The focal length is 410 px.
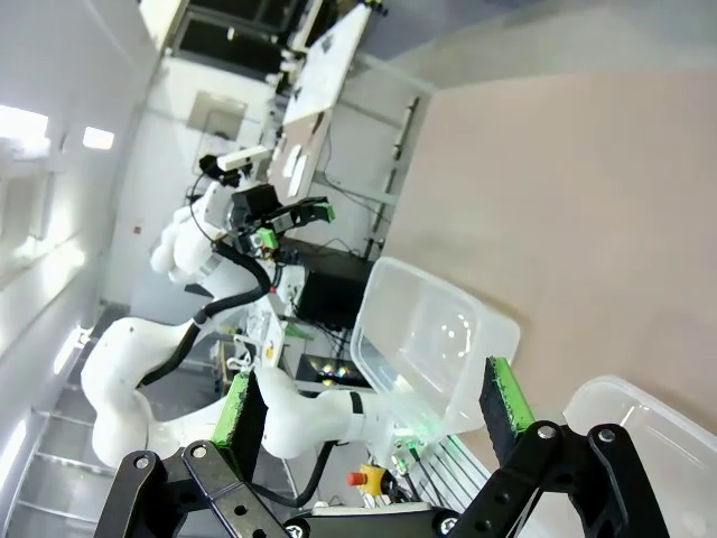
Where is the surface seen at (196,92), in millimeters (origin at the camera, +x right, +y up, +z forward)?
(-1833, 2080, 4034)

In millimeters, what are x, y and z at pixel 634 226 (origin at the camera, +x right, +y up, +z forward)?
(320, 58, 395)

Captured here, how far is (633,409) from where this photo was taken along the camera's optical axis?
0.351 meters

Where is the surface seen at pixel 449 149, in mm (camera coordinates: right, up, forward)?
(184, 257, 785)

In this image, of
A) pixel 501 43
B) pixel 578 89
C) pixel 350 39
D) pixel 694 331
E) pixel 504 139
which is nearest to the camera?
pixel 694 331

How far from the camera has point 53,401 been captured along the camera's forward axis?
3069 mm

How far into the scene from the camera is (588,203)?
0.464 metres

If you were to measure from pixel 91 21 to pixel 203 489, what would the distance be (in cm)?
348.6

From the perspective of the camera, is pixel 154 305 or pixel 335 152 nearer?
pixel 335 152

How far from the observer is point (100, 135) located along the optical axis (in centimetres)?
315.6

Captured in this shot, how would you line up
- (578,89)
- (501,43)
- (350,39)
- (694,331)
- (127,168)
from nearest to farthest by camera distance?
1. (694,331)
2. (578,89)
3. (350,39)
4. (501,43)
5. (127,168)

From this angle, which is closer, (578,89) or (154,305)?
(578,89)

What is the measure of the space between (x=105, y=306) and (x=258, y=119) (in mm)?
3027

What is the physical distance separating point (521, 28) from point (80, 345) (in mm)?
4879

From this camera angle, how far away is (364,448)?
2682 mm

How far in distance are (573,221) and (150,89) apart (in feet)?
15.608

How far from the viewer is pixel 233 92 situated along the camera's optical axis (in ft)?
13.589

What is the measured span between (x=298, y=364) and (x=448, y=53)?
86.27 inches

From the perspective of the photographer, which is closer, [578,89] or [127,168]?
[578,89]

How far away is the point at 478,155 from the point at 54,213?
10.980ft

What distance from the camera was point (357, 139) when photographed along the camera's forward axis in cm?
289.9

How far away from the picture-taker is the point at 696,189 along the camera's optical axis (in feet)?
1.057

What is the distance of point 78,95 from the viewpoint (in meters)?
2.464
